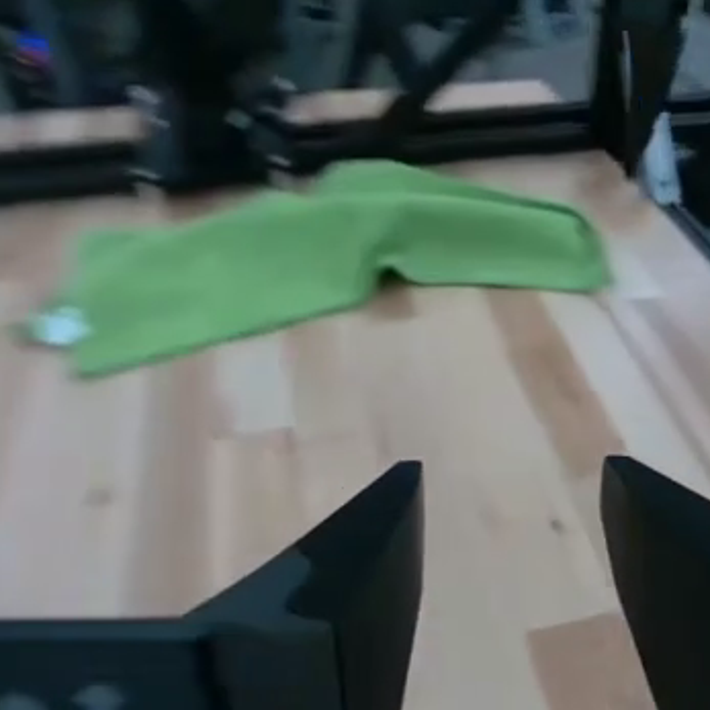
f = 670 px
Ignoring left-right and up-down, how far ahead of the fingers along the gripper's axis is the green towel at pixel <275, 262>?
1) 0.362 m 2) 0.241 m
1
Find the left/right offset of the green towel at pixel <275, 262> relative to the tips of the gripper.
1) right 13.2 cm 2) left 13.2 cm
2
